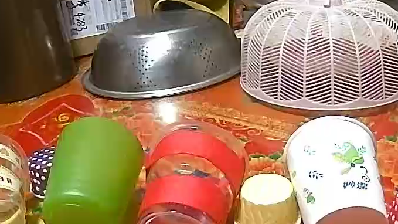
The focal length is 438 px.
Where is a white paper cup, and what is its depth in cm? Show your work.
Position in the image: (339, 180)
Edges: (296, 196), (381, 179)
Apparent size = sqrt((381 - 296)^2 + (196 - 179)^2) = 87 px
Real size ≈ 5.7 cm
Distance from the camera = focal length * real size / apparent size = 438 * 5.7 / 87 = 28.7 cm
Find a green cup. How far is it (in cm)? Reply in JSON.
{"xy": [90, 183], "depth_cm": 29.2}
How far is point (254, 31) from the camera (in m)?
0.503
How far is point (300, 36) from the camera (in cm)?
45.0
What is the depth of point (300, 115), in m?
0.470
